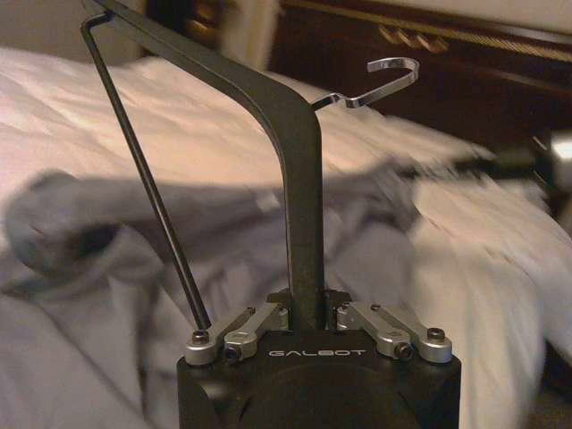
What's the camera's distance to the clothes at x=135, y=232?
Somewhere near 36.4 centimeters.
For this image, is point x=430, y=289 less than 100 centimeters away from the camera? Yes or no?
yes
need distance the clothes at x=135, y=232 to point x=129, y=296
The distance is about 7.3 centimeters.
